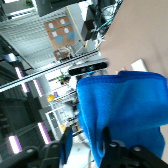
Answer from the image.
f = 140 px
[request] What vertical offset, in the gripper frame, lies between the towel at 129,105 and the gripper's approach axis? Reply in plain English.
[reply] In the wrist view, the vertical jog that puts the tool tip in line with the towel at 129,105 is 1.3 inches up.
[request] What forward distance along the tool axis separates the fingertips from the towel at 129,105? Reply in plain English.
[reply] In the pointing direction, the distance still to close between the jaws and the towel at 129,105 is 0.2 inches.
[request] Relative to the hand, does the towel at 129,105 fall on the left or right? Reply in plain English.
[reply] With the gripper as reference, the towel at 129,105 sits to the right.
